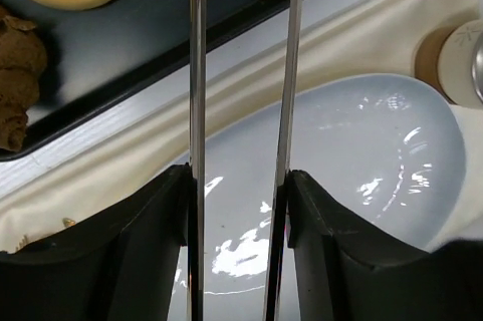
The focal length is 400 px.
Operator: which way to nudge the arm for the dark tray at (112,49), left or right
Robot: left
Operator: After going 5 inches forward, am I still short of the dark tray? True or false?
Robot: true
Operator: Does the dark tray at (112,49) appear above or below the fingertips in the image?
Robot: above
